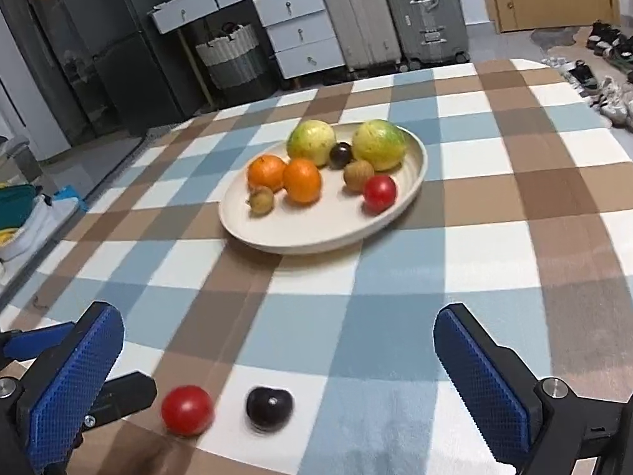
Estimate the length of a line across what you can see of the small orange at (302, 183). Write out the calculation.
Actual size ≈ 4.2 cm
Edges: (302, 158), (302, 204)
Apparent size = 204 − 158 = 46 px
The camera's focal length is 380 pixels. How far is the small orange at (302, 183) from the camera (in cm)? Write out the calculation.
Depth = focal length × actual size / apparent size = 380 × 4.2 / 46 = 34.7 cm
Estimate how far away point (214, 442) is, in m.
0.20
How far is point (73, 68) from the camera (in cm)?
252.1
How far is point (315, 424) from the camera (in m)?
0.19
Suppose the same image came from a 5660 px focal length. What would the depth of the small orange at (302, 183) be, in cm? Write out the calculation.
Depth = focal length × actual size / apparent size = 5660 × 4.2 / 46 = 516.8 cm
